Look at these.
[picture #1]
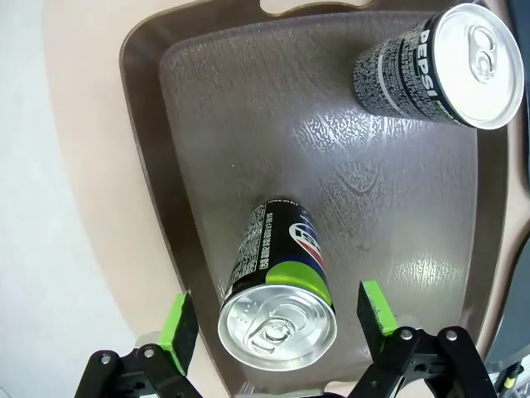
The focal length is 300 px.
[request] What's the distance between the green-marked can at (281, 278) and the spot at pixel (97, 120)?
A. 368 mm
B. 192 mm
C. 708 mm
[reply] B
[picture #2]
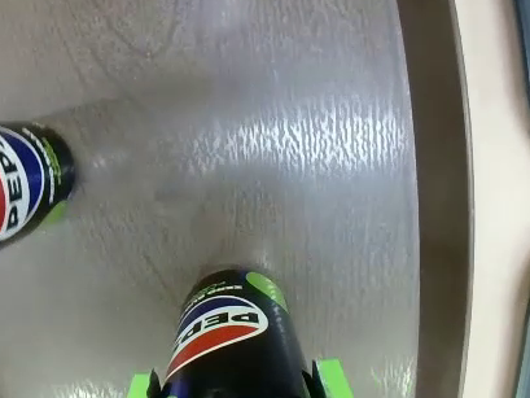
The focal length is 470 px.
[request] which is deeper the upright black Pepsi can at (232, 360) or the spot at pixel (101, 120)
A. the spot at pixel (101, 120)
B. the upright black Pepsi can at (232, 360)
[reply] A
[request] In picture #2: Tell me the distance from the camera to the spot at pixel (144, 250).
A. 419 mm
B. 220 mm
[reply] B
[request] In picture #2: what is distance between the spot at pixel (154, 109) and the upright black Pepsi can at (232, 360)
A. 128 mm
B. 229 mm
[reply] A
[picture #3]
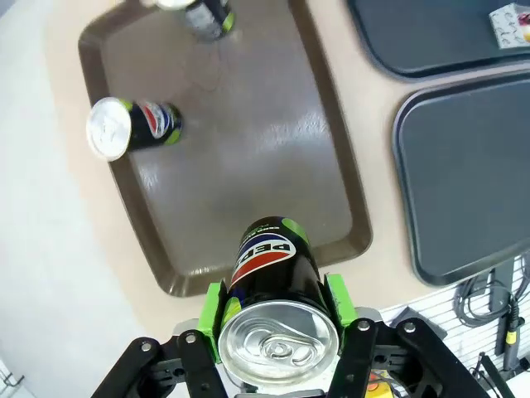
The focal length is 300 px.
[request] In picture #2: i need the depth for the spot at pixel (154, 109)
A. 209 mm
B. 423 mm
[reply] A
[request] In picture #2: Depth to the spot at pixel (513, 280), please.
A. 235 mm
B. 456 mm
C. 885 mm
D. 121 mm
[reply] A
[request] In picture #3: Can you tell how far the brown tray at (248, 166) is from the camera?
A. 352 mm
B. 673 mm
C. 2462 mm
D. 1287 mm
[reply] A
